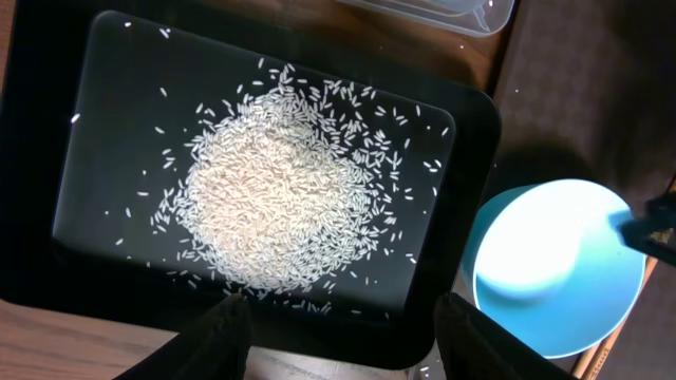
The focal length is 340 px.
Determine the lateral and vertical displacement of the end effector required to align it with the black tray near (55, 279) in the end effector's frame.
Left 179 millimetres; down 72 millimetres.

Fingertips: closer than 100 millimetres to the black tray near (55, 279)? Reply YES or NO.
NO.

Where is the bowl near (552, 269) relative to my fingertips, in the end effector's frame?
Right 167 millimetres; down 101 millimetres; forward 143 millimetres.

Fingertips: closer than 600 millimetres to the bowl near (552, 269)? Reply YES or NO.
YES.

